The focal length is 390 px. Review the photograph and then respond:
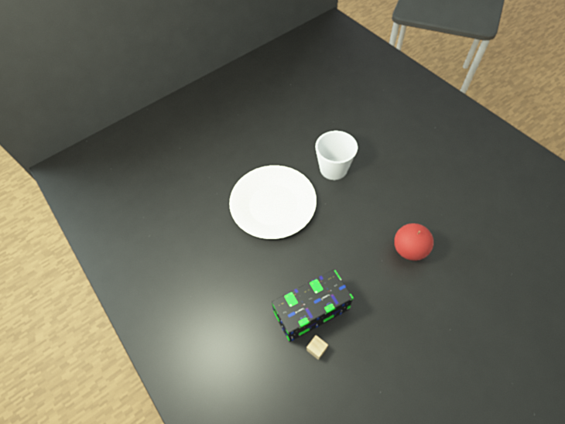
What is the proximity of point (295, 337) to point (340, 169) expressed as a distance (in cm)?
37.4

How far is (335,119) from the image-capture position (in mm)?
1017

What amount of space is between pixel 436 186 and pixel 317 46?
564 millimetres

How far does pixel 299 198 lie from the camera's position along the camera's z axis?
888 millimetres

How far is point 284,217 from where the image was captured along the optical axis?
0.87m

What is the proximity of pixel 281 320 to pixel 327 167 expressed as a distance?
0.36 meters

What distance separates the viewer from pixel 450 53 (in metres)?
2.29

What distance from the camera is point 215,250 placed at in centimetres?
83.7

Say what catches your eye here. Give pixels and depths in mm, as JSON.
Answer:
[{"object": "box", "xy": [312, 305], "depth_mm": 695}, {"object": "block", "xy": [316, 347], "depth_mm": 699}, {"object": "plate", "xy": [272, 202], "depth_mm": 889}, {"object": "cup", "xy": [335, 152], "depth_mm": 931}]

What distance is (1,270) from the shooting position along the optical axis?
1.70 meters

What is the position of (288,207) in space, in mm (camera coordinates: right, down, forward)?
(13, -9, 880)

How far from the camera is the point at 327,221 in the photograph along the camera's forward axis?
86.2cm

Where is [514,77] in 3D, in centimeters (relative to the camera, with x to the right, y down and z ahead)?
(125.6, -72.8, 217.0)

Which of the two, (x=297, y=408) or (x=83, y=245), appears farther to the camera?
(x=83, y=245)

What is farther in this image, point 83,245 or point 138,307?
point 83,245

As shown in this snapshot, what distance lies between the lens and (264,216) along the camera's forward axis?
87.1 centimetres

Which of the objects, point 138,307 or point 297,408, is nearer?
point 297,408

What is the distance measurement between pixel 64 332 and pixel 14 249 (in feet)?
1.65
